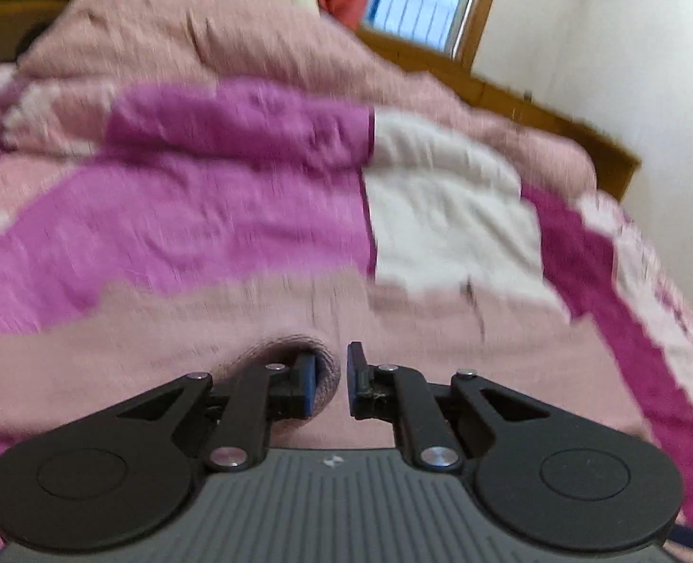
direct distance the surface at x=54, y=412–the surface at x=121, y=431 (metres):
0.15
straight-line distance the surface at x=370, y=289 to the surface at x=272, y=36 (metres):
0.51
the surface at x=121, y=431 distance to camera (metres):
0.06
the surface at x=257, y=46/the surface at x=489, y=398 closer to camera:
surface at x=489, y=398
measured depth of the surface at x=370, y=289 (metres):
0.33
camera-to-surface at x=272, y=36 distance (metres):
0.52
